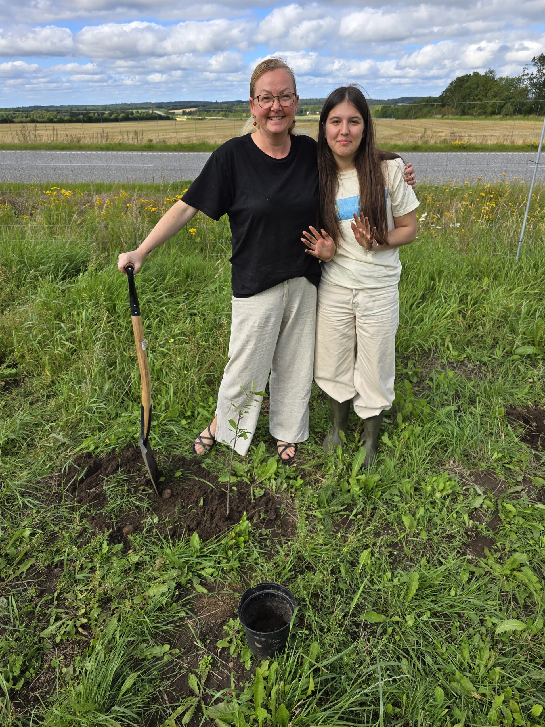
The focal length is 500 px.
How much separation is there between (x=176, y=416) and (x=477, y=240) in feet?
11.7

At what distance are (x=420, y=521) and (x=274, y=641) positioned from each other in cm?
104

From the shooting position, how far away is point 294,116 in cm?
234

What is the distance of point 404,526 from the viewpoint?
248cm

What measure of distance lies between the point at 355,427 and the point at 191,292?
1897 millimetres

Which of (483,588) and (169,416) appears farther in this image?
(169,416)

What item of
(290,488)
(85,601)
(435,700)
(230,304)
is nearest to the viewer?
(435,700)

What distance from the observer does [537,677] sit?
180 centimetres

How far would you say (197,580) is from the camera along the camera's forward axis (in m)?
2.17

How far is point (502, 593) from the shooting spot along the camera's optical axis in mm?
2154

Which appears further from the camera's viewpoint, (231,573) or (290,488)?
(290,488)

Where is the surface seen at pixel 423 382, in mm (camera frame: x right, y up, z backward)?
(1094, -134, -3584)

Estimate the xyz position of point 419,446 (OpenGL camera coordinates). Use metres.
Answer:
(0.86, -0.49, -2.92)

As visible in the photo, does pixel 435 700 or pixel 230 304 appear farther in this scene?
pixel 230 304

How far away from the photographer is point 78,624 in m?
1.96

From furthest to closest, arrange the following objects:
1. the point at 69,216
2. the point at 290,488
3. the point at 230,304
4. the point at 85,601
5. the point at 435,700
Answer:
the point at 69,216, the point at 230,304, the point at 290,488, the point at 85,601, the point at 435,700

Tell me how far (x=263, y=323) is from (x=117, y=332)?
1.61 metres

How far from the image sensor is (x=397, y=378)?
3604mm

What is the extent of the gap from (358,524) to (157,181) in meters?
9.30

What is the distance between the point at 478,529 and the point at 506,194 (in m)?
5.01

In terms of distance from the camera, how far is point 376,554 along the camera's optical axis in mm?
2268

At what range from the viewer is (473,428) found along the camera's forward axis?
3.05m

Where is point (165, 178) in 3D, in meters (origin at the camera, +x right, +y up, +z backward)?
(-2.03, 3.50, -9.38)
